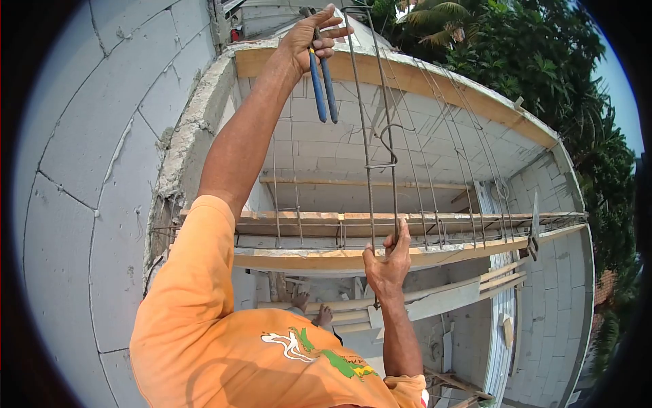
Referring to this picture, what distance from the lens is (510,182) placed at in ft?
6.362

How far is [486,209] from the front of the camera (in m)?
1.871

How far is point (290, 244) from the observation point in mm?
588

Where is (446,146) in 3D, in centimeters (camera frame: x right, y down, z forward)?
(98.2, -49.6, 155.5)

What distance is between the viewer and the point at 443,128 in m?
1.338

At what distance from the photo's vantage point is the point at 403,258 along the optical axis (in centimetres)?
32.6

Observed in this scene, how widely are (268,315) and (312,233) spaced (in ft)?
0.966

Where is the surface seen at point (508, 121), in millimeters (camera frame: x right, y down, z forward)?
(1367, -650, 1087)

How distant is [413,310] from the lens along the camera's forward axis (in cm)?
130.9

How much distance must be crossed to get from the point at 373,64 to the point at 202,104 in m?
0.807

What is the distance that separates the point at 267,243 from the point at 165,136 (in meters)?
0.494

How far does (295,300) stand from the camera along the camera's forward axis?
132.9cm

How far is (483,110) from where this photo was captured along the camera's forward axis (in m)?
1.041

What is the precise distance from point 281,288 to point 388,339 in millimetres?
1146

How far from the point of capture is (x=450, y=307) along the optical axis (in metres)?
1.375

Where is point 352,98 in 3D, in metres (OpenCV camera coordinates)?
(0.120, -0.642, 1.138)
